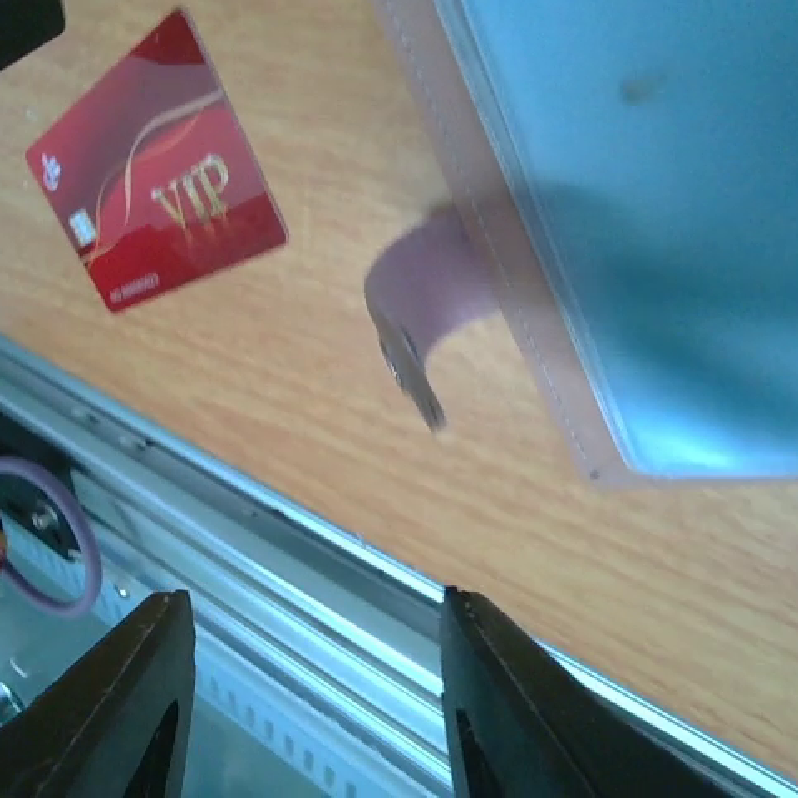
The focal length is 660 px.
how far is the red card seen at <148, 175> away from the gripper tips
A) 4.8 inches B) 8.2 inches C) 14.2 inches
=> A)
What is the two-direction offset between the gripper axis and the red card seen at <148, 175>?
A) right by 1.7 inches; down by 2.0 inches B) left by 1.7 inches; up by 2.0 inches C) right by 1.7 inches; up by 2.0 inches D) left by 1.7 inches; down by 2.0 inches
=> B)
